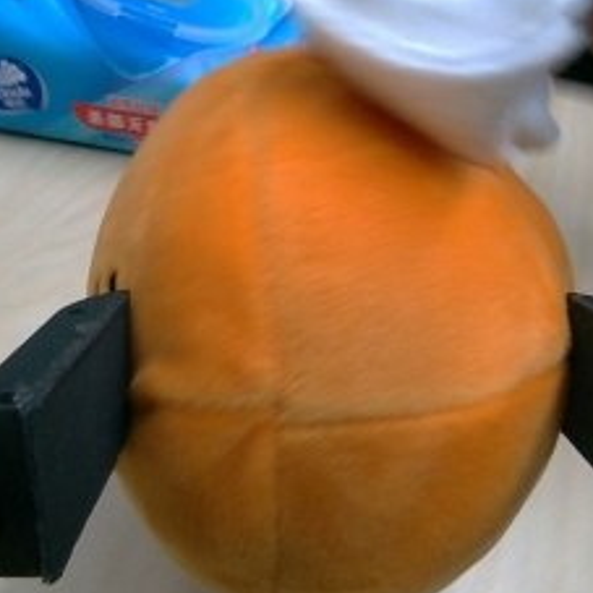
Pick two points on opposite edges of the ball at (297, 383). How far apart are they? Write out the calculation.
Actual size ≈ 7.2 cm
Edges: (189, 570), (435, 145)
Apparent size = √((435 - 189)² + (570 - 145)²) = 491 px
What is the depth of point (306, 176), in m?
0.077
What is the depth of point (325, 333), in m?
0.072
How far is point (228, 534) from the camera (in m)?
0.077
